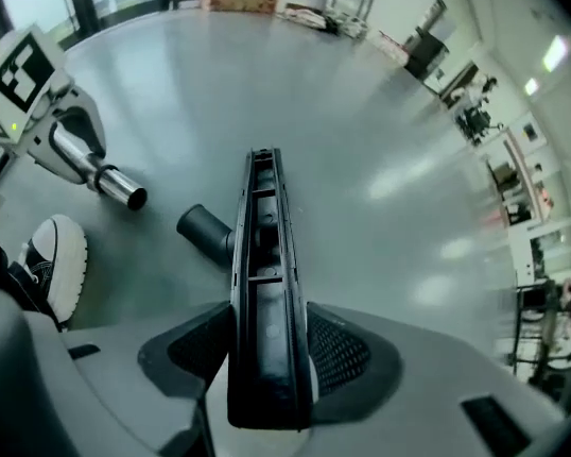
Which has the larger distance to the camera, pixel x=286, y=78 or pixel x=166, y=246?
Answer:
pixel x=286, y=78
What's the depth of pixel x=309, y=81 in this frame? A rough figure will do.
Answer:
14 inches
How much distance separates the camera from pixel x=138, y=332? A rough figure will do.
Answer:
5 inches
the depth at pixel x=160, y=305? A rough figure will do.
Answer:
6 inches
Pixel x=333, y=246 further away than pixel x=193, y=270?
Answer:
yep
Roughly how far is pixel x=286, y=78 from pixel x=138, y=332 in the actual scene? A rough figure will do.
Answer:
23 inches
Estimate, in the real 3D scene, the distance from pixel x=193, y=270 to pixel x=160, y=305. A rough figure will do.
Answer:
2 inches
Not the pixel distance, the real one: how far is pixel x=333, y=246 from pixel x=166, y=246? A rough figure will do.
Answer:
9 inches
